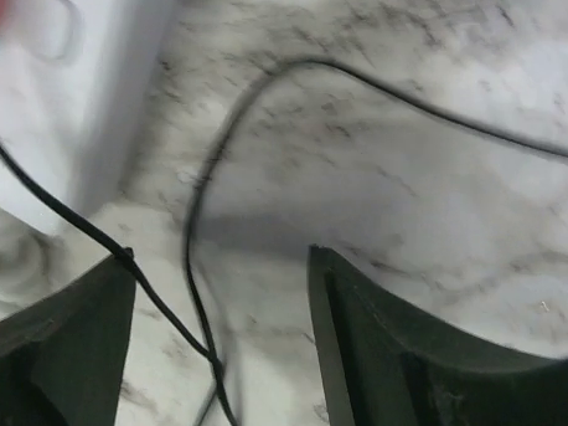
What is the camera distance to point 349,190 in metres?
0.141

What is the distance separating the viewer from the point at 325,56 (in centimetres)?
12.6

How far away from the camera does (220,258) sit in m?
0.164

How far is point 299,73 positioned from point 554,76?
0.199 feet

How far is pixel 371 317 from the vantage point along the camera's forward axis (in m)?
0.093

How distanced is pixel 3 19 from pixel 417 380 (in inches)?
4.69

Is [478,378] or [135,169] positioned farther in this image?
[135,169]

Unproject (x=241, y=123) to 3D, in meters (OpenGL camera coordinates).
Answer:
(-0.013, 0.026, -0.140)

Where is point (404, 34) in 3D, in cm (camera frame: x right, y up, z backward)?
(2.9, 4.4, -12.0)

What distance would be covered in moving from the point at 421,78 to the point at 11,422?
0.112 metres

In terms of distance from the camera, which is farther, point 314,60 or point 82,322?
point 314,60

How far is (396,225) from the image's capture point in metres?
0.143

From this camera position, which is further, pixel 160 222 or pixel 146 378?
pixel 146 378

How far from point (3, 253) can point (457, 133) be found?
174 mm

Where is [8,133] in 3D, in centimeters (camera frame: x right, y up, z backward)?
(-7.6, 2.2, -12.7)

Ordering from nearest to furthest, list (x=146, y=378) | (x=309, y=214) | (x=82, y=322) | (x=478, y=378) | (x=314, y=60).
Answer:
(x=478, y=378), (x=82, y=322), (x=314, y=60), (x=309, y=214), (x=146, y=378)

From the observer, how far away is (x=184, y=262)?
16.8cm

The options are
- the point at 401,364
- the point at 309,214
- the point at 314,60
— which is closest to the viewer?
the point at 401,364

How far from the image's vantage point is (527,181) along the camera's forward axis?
129 millimetres

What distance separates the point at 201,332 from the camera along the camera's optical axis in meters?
0.181

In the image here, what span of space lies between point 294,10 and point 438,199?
0.063 m

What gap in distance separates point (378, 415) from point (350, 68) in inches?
3.27

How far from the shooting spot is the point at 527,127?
12.3 cm
